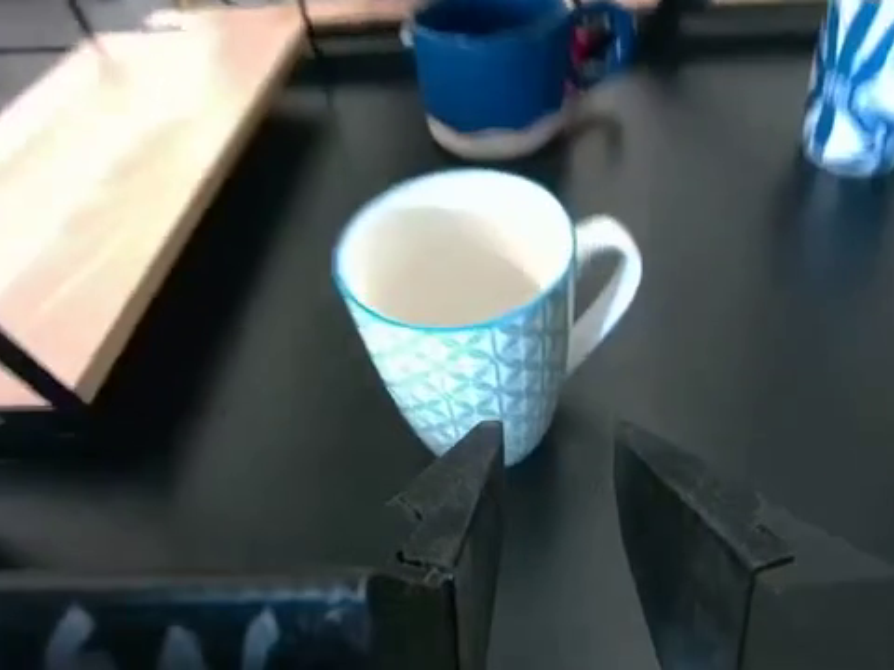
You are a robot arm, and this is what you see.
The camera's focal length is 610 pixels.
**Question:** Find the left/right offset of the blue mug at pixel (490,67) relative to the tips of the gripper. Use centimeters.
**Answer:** Maybe 2.0 cm left.

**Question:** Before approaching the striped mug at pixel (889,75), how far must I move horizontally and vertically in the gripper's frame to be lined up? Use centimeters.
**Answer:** It's 20.4 cm right and 8.1 cm up.

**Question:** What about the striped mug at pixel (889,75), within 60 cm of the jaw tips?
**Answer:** Yep

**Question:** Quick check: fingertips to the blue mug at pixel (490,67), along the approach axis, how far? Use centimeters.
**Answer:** Looks like 31.8 cm.

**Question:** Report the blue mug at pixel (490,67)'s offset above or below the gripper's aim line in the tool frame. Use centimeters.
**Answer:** A correction of 8.8 cm up.

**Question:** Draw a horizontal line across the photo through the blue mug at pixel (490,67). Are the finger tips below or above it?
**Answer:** In the photo, the finger tips are below the blue mug at pixel (490,67).

